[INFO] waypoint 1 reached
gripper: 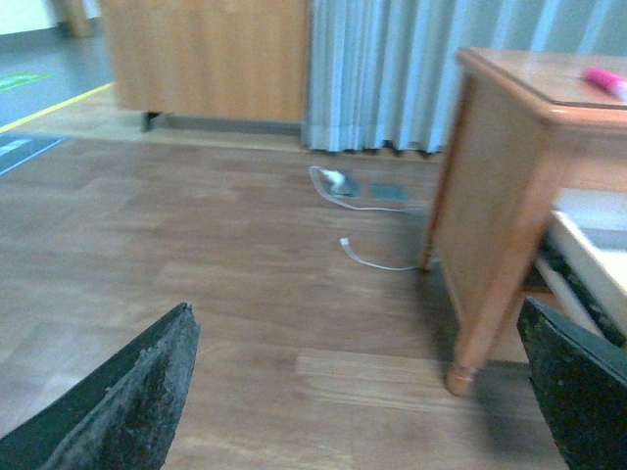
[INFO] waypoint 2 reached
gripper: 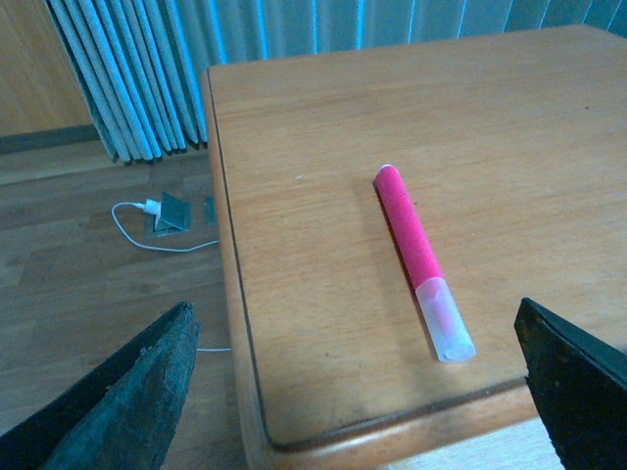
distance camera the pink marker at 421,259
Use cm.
19.7
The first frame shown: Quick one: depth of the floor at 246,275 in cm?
97.6
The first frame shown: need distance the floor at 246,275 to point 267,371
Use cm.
29.8
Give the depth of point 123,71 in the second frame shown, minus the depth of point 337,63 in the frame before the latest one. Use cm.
-40.2
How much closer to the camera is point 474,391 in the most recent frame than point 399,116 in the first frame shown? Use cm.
145.0
